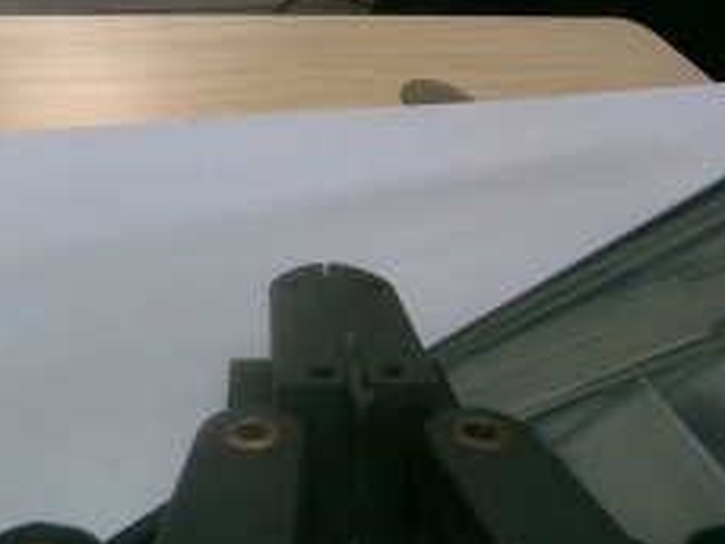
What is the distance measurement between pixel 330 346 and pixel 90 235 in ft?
0.460

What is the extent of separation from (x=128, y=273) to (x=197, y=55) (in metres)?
0.161

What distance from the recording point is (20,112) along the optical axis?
0.253 m

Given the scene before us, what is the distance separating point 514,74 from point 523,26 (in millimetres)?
67

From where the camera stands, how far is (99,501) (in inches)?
5.99

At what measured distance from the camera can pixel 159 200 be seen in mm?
220

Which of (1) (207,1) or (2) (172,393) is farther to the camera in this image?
(1) (207,1)

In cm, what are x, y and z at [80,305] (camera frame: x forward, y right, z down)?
(18.4, -7.9, 0.9)

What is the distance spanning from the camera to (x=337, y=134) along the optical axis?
28.0 cm

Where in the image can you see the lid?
(698, 260)

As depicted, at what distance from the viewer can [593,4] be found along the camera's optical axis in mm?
1119

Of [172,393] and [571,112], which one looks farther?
[571,112]

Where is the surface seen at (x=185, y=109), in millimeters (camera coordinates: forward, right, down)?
(291, -77, -71)

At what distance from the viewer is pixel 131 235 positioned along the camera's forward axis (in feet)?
0.678

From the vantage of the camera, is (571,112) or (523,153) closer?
(523,153)

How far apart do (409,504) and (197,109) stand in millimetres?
250

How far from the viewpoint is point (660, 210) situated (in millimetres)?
331

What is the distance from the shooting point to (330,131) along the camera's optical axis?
0.280 meters
